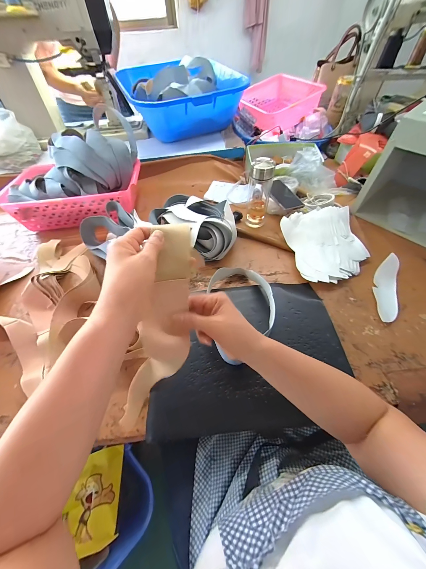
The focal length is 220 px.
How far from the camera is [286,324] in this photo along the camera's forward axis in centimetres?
50.5

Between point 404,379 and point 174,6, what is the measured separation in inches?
93.34

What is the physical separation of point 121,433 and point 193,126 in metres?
1.050

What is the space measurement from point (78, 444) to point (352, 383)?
0.353 m

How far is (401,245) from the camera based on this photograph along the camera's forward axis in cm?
63.3

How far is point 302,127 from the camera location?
1068 mm

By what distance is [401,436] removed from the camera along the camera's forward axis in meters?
0.255

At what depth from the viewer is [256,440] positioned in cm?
46.8

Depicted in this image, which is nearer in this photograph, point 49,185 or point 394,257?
point 394,257

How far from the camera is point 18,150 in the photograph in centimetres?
81.8

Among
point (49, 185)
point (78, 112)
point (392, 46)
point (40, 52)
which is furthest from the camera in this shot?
point (78, 112)

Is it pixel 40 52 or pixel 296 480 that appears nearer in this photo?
pixel 296 480

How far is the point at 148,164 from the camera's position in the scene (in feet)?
2.887

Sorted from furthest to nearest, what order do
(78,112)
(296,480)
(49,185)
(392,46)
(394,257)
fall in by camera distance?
(78,112)
(392,46)
(49,185)
(394,257)
(296,480)

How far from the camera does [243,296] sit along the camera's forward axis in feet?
1.885

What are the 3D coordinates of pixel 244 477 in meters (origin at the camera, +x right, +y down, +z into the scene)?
(0.058, 0.354, 0.395)

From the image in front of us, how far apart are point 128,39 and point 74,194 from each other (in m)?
1.680

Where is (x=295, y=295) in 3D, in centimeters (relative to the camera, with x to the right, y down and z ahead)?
(20.8, 2.7, 54.6)

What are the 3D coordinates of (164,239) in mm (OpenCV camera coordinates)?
(-64, -60, 289)

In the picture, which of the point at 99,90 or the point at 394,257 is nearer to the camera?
the point at 394,257

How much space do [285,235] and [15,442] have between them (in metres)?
0.658

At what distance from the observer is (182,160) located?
2.964 feet

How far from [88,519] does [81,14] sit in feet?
5.377
